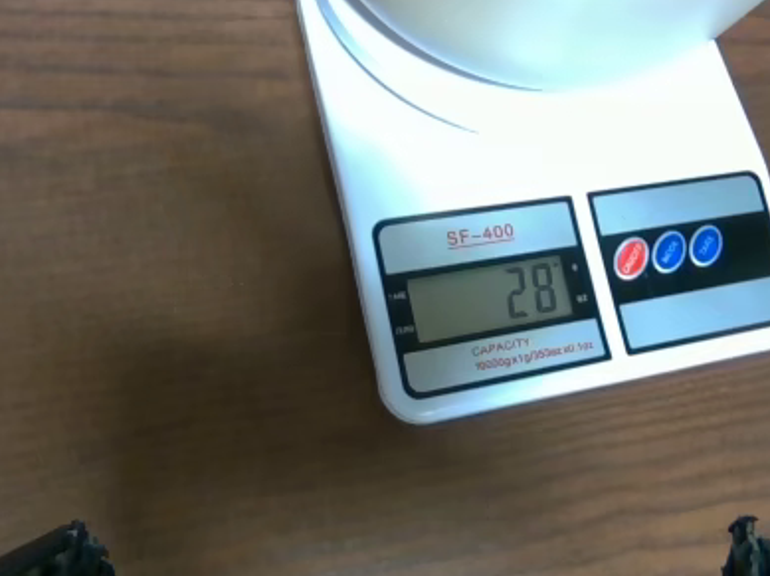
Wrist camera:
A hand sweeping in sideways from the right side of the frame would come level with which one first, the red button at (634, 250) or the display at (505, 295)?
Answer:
the red button
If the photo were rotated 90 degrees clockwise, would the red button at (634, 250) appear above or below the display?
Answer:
below
